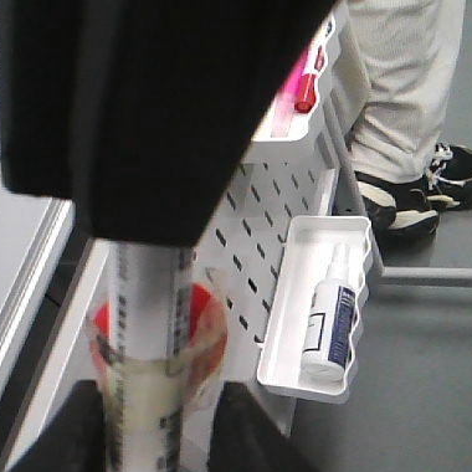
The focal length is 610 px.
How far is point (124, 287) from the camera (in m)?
0.10
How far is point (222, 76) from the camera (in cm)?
7.4
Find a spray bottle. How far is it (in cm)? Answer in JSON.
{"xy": [328, 321], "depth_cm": 58.4}
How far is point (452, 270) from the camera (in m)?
0.99
